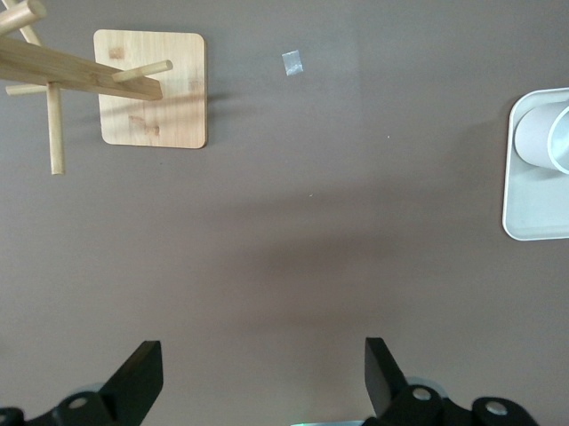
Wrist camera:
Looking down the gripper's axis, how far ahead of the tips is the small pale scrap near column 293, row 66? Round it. Approximately 35 centimetres.
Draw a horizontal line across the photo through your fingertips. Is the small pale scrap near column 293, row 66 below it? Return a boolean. False.
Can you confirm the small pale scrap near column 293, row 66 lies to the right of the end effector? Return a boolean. true
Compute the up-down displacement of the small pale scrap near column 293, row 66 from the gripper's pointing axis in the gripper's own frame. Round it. Just 25 centimetres up.
